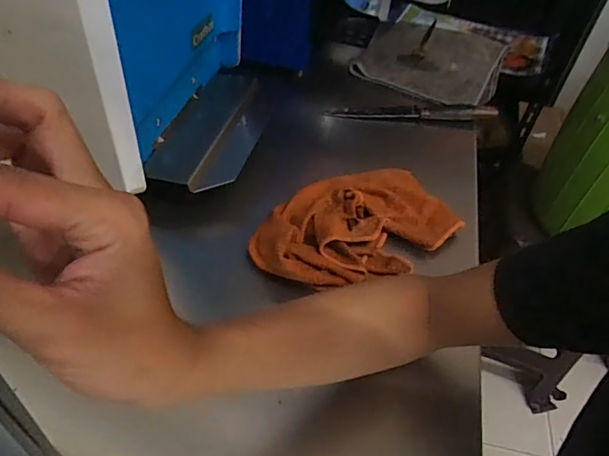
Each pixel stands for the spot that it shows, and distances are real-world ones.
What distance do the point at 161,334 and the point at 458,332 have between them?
0.220 meters

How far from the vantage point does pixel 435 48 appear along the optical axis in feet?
2.682

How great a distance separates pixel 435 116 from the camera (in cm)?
66.3

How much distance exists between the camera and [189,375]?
0.668 feet

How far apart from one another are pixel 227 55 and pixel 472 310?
46.6cm

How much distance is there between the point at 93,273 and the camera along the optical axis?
0.172m

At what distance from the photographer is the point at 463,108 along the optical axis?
2.157ft

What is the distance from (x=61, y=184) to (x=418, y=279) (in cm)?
26.1

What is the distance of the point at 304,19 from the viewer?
0.676m

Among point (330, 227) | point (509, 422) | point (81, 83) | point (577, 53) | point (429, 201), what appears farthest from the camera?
point (577, 53)

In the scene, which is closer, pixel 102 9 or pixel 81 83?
pixel 102 9

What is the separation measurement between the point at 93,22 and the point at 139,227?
0.218 m

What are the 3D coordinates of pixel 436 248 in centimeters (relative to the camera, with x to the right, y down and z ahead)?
(13.2, 2.0, 48.3)

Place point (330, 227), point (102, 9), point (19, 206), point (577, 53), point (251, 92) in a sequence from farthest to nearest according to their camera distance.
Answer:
point (577, 53)
point (251, 92)
point (330, 227)
point (102, 9)
point (19, 206)

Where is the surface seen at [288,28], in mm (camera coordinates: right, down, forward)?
(-23, -280, 679)

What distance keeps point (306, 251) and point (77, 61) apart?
240mm

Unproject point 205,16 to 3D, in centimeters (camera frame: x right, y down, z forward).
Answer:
(-11.6, -25.0, 57.0)

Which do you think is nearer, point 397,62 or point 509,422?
point 397,62

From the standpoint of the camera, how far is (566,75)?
4.758 feet

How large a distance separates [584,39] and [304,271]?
1435 millimetres

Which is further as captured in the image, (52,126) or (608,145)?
(608,145)

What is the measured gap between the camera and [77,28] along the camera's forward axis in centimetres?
32.5

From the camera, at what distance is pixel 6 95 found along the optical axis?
0.164 meters
